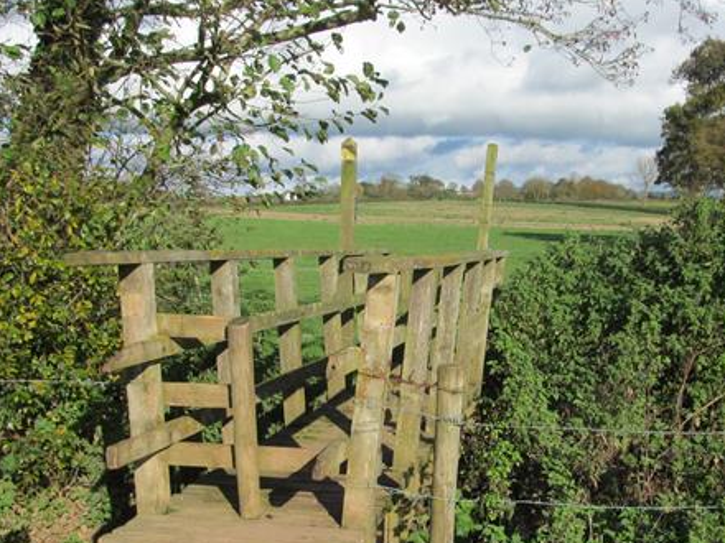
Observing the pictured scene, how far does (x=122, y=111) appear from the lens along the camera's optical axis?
754 cm

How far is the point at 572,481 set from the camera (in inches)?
210

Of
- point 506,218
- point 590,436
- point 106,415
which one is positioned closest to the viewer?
point 590,436

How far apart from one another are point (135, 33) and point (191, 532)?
186 inches

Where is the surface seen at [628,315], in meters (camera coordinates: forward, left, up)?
(6.58, -2.02, -0.33)

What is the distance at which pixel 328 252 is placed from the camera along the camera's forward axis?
752 centimetres

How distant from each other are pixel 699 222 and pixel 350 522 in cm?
383

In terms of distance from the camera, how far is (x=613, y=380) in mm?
5776

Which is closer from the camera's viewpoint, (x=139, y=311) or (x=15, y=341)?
(x=139, y=311)

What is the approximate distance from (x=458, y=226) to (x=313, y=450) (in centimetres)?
4269

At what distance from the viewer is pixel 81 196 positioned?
19.6ft

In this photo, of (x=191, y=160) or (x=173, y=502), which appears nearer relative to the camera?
(x=173, y=502)

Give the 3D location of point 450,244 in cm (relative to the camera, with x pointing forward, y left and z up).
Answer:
(3511, -357, 110)

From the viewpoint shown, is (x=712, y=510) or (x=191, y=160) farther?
(x=191, y=160)

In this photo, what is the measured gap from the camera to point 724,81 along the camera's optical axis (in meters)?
42.1

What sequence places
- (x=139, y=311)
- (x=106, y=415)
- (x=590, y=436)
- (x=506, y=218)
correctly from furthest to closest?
(x=506, y=218), (x=106, y=415), (x=590, y=436), (x=139, y=311)

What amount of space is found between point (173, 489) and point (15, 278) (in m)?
2.07

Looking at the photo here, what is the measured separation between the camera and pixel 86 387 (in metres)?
6.03

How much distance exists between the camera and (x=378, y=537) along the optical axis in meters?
5.47

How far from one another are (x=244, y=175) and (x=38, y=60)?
2133mm

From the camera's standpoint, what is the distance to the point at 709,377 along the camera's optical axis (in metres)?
5.80

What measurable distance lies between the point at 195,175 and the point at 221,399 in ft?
10.5

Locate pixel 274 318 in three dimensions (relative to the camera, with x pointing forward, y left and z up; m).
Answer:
(4.88, 0.50, -0.27)
